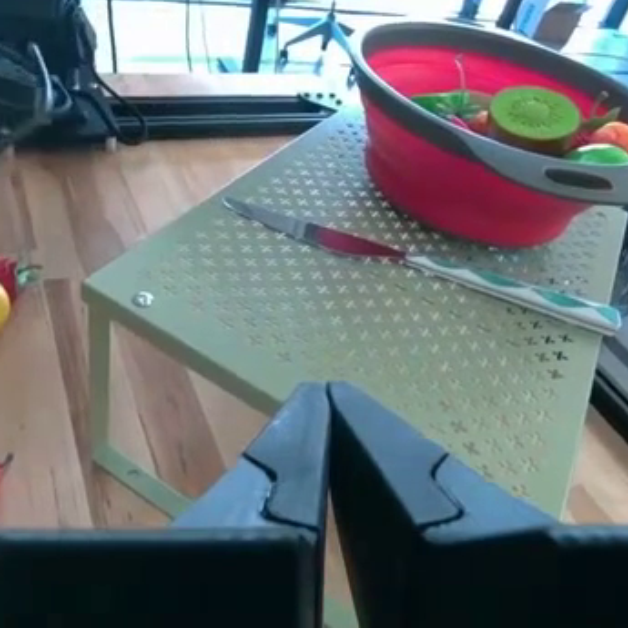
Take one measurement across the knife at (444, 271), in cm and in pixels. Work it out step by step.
Physical size ≈ 22.9 cm
Opposite edges: (225, 205), (619, 324)
Size in pixels = √((619 - 225)² + (324 - 205)²) = 412 px
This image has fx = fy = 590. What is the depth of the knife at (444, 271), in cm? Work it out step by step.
Depth = focal length × physical size / size in pixels = 590 × 22.9 / 412 = 32.8 cm
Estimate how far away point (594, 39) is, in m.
4.175
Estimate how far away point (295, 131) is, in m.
0.762
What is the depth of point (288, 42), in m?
3.158
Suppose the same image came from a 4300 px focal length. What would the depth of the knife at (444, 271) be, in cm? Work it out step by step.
Depth = focal length × physical size / size in pixels = 4300 × 22.9 / 412 = 239.0 cm
